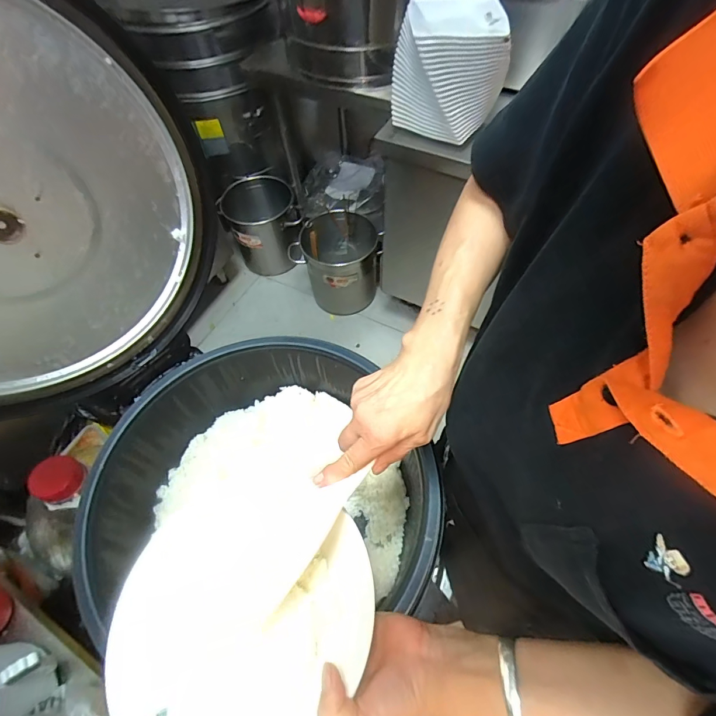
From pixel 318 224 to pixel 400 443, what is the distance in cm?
140.5

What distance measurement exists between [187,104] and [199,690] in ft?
5.671

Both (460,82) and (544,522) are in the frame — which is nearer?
(544,522)

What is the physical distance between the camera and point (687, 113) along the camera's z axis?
0.479 ft

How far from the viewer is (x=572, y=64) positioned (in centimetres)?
23.2

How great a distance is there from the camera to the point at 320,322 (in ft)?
5.758

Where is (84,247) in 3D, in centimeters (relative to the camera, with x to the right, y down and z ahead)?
(-31.5, -12.7, 44.6)

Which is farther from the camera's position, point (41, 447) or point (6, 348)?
point (41, 447)

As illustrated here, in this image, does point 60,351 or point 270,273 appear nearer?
point 60,351

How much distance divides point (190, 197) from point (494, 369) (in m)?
0.449

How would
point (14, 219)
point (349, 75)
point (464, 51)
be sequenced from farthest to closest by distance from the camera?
point (349, 75), point (464, 51), point (14, 219)

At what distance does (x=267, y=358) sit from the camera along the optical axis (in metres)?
0.615

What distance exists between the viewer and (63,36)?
1.184 feet

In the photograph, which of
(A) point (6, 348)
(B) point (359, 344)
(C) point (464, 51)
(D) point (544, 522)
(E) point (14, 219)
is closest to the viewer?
(D) point (544, 522)

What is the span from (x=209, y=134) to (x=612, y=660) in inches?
70.75

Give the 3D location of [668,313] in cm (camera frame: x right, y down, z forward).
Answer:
(12.6, -1.8, 15.6)

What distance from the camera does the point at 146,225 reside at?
49.1cm

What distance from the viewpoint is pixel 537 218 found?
0.873ft

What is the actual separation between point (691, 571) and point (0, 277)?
0.594 meters

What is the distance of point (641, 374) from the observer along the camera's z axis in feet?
0.594

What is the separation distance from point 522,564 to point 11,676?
0.718 m

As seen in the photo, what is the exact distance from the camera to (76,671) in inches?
26.39

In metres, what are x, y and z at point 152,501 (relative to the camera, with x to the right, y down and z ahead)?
(-0.309, 0.215, 0.580)
